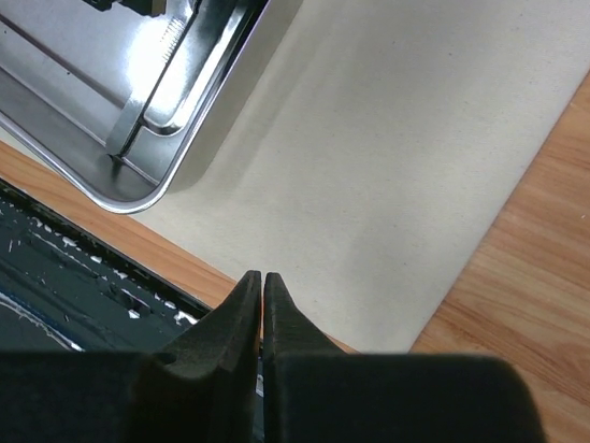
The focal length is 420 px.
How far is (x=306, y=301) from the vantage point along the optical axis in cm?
22.2

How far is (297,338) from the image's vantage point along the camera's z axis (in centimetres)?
8.7

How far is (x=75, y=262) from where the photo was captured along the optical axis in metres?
0.265

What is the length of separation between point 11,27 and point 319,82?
20.0cm

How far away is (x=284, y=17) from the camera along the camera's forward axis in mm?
192

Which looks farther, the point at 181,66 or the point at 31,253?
the point at 31,253

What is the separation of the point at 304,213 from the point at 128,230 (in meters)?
0.111

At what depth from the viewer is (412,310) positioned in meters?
0.207

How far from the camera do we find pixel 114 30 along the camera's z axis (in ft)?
0.765

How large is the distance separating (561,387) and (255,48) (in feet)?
0.686

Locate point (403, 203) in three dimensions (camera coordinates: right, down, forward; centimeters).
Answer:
(5.2, -0.8, 20.3)

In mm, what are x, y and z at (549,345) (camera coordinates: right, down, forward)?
(118, 58, 195)

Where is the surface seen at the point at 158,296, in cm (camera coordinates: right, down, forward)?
(-8.3, 4.6, 25.1)

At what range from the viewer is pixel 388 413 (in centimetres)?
3.1

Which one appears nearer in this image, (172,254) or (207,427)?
(207,427)

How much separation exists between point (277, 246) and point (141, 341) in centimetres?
11.3

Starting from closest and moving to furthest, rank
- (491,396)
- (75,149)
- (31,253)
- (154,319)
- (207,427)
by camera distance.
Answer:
(491,396) < (207,427) < (75,149) < (154,319) < (31,253)

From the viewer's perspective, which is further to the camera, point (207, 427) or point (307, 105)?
point (307, 105)

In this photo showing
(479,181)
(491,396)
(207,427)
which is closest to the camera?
(491,396)

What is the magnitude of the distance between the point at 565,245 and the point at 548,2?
0.338 ft

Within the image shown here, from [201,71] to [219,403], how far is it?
7.71 inches

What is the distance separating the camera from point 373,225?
208 millimetres

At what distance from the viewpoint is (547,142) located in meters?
0.185
